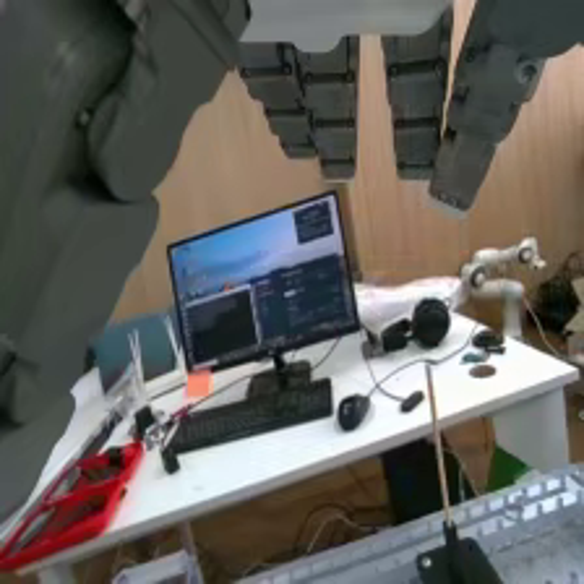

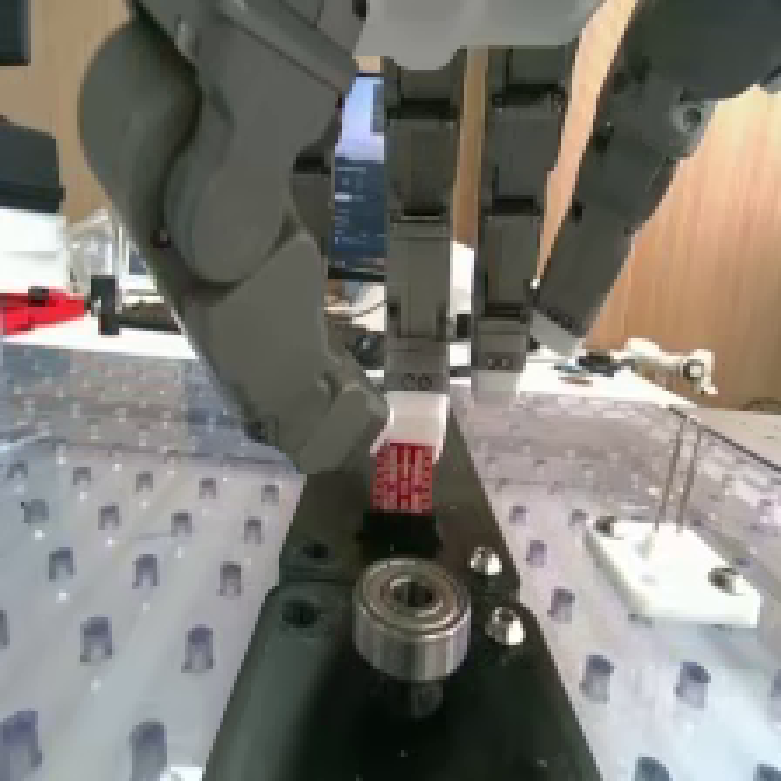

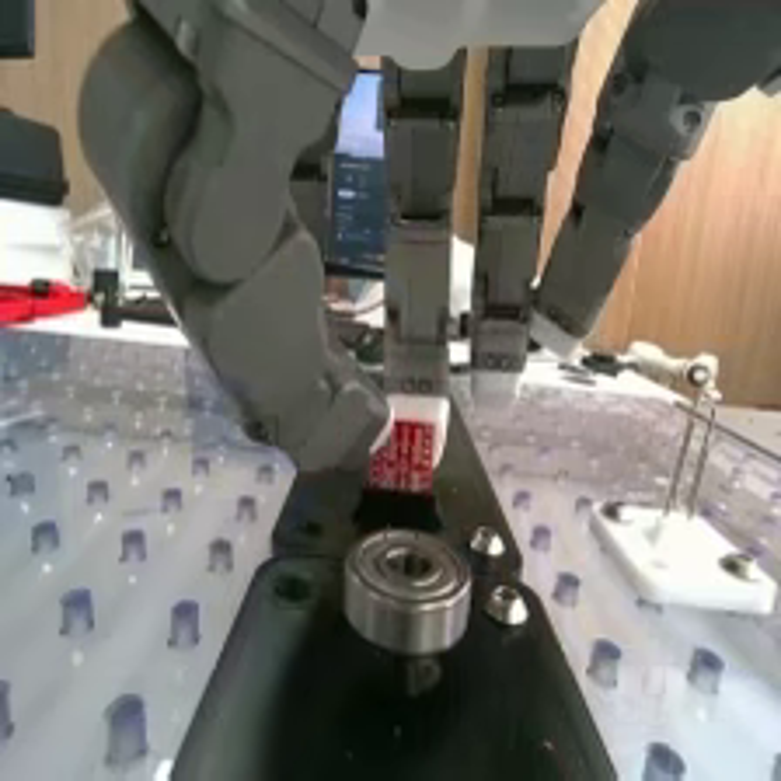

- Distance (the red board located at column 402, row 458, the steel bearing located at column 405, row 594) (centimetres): 7
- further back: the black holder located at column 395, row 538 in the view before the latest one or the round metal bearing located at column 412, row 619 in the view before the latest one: black holder
